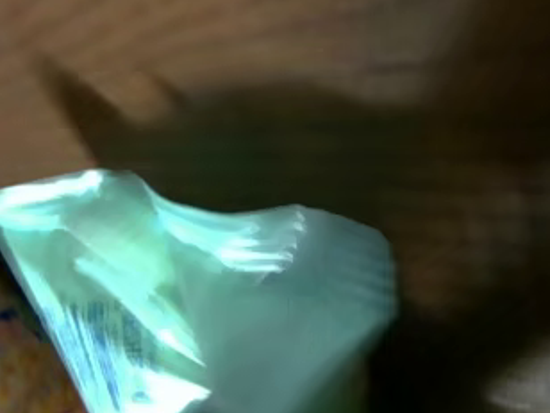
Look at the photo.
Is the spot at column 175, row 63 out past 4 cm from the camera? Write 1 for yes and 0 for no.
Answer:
1
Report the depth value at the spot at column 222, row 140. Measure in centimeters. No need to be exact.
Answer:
8 cm
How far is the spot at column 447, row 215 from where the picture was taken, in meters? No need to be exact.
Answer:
0.06 m
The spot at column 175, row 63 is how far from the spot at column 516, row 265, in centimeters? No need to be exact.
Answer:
5 cm
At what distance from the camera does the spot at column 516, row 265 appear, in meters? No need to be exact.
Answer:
0.06 m
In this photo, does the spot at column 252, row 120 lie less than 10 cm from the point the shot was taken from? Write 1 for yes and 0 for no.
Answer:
1
